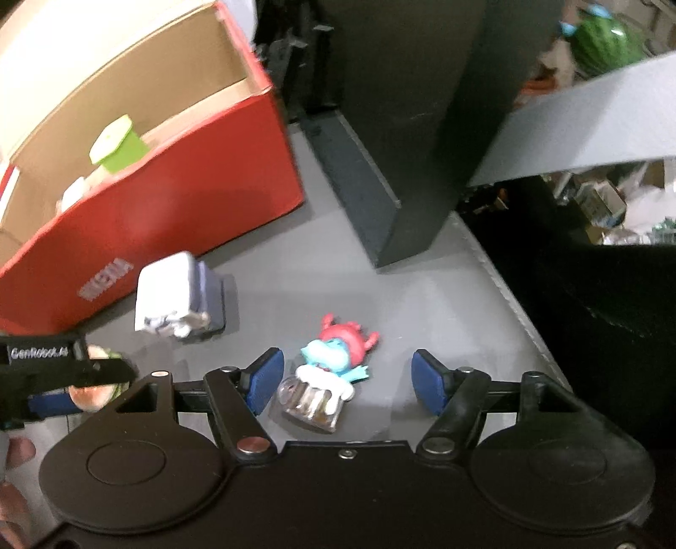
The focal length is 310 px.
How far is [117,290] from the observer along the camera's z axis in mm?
183

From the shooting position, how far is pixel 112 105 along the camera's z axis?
21.6 cm

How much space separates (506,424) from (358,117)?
8.68 inches

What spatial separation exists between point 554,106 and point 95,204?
0.774 feet

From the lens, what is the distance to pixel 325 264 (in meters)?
0.191

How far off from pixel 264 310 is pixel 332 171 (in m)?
0.107

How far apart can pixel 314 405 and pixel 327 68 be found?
0.223 m

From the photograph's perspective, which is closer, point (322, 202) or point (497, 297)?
point (497, 297)

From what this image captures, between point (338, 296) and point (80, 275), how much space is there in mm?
171

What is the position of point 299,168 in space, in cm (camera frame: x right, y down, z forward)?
(-3.5, -8.6, 22.7)

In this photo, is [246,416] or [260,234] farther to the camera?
[260,234]

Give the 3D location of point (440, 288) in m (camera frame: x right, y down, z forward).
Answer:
(0.055, 0.004, 0.177)

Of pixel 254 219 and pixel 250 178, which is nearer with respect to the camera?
pixel 250 178

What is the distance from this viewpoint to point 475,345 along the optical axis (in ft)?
0.525

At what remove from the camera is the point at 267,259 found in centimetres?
19.7

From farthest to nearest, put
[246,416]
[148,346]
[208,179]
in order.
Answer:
1. [148,346]
2. [208,179]
3. [246,416]

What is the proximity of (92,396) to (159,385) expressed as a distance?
14.6 cm

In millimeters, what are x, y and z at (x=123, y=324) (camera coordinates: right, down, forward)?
(-165, 32, 189)

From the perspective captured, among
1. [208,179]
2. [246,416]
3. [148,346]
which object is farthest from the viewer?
[148,346]

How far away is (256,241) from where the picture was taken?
8.01 inches

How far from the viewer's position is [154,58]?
200 millimetres

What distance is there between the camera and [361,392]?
15.9cm

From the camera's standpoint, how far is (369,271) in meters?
0.186
